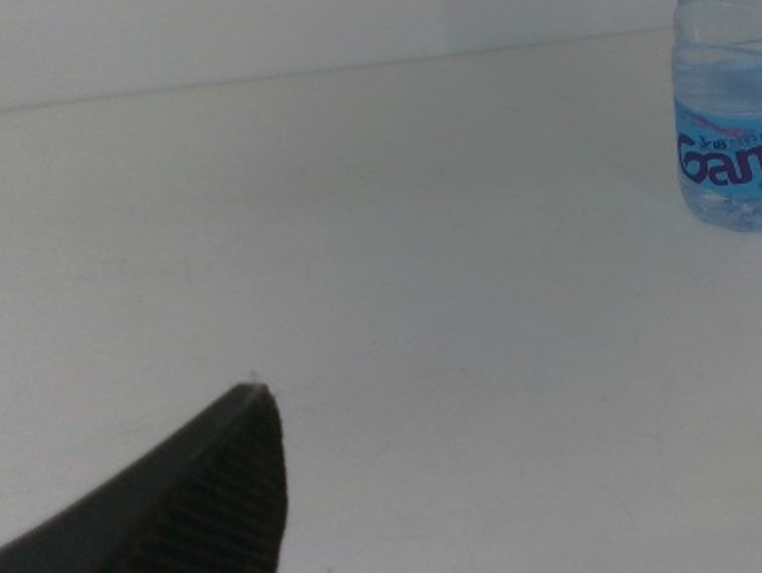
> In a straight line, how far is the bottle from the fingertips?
28.2 cm
